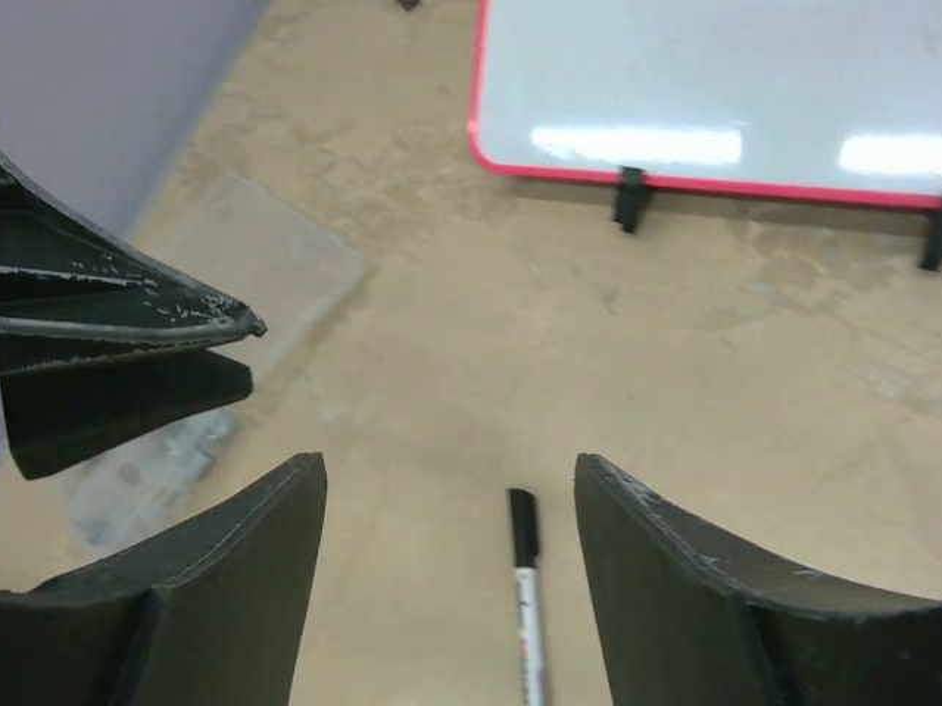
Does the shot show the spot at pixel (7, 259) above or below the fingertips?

above

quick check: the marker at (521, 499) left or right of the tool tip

right

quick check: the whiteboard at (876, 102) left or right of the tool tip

right

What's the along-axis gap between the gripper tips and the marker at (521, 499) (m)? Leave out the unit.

0.10

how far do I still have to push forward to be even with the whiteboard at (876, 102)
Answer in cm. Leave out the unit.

20

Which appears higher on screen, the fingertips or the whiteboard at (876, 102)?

the whiteboard at (876, 102)

